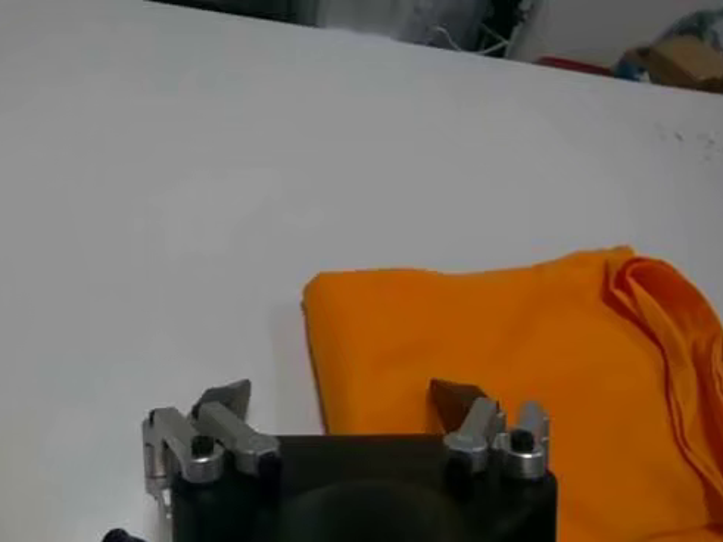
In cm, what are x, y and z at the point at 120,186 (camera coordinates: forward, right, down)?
(30.4, -15.7, -5.5)

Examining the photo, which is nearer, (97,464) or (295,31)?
(97,464)

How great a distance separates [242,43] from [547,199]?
0.331 meters

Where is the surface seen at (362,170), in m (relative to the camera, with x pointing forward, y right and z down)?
(0.397, 0.000, -0.081)

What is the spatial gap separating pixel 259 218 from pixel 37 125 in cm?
16.9

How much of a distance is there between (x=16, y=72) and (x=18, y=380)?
0.269 meters

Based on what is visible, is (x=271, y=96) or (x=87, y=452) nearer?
(x=87, y=452)

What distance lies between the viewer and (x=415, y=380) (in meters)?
0.249

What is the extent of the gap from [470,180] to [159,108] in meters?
0.266

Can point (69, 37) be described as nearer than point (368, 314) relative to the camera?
No

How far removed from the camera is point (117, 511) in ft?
0.608

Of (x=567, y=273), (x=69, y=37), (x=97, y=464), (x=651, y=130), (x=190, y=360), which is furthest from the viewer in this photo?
(x=651, y=130)

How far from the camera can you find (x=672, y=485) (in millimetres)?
255

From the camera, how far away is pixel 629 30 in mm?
2162

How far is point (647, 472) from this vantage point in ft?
0.838

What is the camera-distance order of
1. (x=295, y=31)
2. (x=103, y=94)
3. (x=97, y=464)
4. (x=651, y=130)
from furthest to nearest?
(x=651, y=130) > (x=295, y=31) > (x=103, y=94) > (x=97, y=464)

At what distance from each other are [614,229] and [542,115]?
0.188 m

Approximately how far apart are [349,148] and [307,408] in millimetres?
243

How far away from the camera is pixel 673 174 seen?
22.48 inches

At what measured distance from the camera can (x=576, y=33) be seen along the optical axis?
2096 millimetres

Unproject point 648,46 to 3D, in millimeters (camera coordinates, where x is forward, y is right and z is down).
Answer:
(2221, 1238, -972)

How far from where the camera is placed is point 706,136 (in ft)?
2.238

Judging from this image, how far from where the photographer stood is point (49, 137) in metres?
0.314
